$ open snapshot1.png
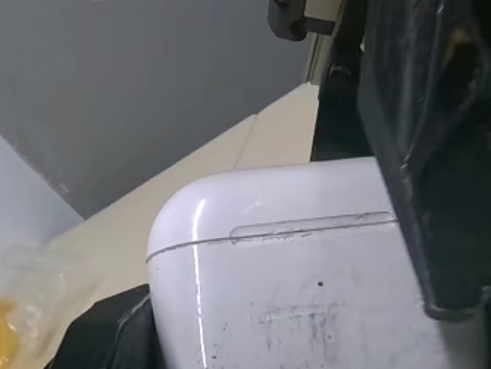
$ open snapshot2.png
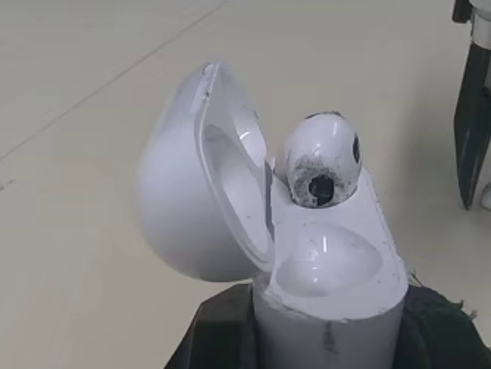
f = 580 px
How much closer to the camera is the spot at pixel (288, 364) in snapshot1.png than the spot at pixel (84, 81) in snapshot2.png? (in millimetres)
355 millimetres.

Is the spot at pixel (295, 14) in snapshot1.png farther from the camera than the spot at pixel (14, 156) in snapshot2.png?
No.

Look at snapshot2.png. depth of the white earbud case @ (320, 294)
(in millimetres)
72 millimetres.

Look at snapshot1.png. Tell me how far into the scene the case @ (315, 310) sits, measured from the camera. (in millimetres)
81 millimetres.

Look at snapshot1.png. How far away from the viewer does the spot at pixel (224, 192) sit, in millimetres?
90 millimetres.

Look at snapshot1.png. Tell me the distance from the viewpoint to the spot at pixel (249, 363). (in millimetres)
79 millimetres.

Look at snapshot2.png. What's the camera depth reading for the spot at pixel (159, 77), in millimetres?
438 millimetres.

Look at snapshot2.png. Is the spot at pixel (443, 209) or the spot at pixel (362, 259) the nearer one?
The spot at pixel (362, 259).

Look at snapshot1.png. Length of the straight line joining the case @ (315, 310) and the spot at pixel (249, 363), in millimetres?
12 millimetres.

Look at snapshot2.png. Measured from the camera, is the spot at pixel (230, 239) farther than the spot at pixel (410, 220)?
No.

